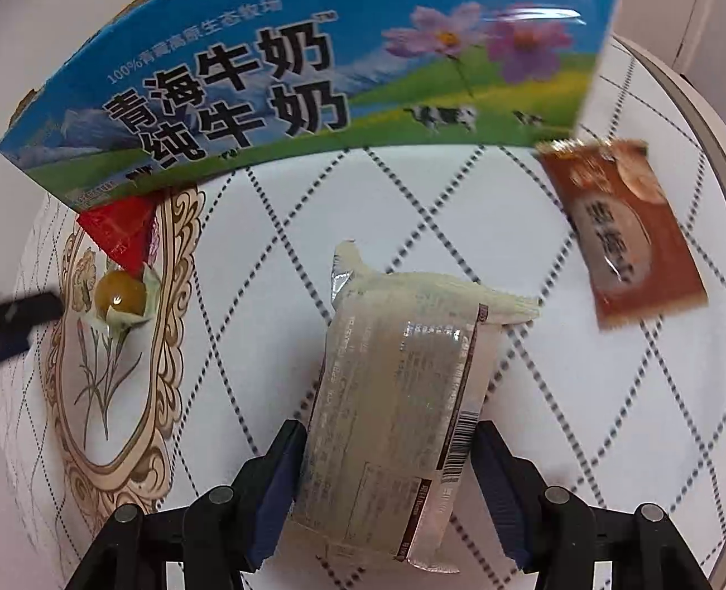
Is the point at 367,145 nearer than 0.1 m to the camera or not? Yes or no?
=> no
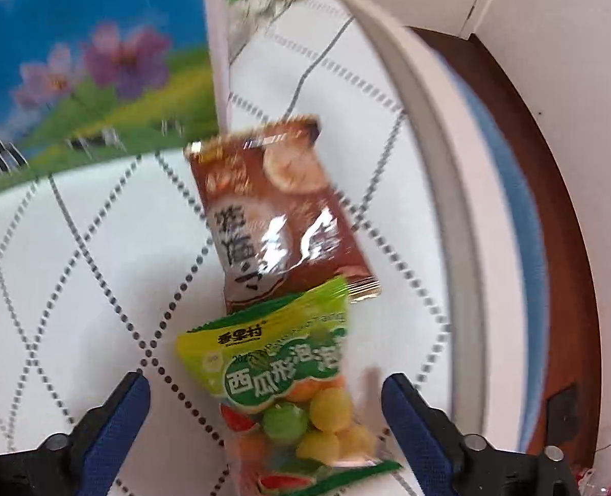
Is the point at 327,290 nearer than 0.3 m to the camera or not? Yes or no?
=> yes
